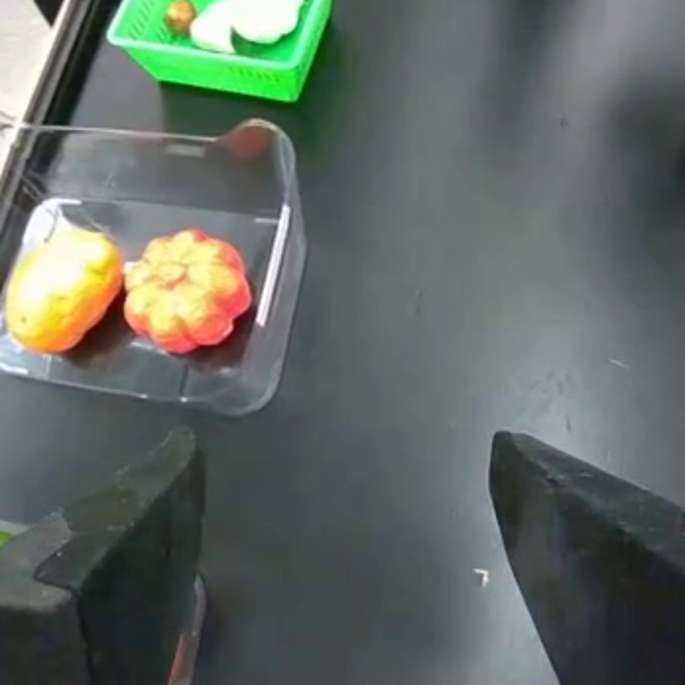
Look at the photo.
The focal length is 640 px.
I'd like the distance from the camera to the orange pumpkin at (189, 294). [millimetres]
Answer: 396 millimetres
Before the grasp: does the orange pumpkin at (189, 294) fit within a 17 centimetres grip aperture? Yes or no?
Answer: yes
